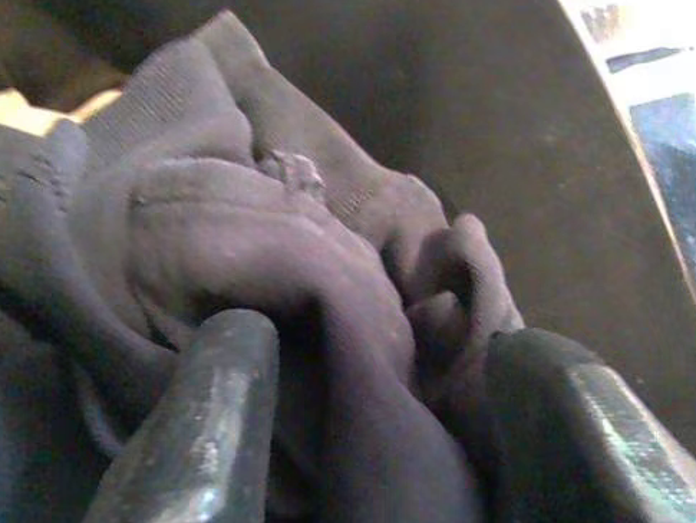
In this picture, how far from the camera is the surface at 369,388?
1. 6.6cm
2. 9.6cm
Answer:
2
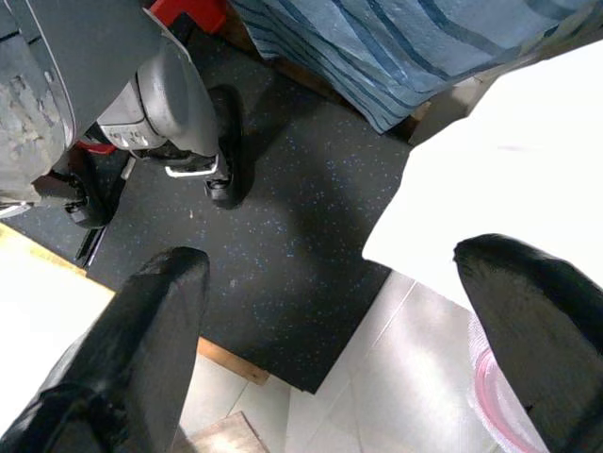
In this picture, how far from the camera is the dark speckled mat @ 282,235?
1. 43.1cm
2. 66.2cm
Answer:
2
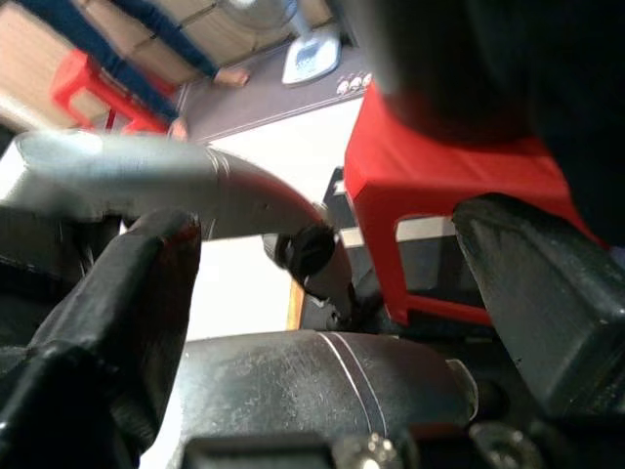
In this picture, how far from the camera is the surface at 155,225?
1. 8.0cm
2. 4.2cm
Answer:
1
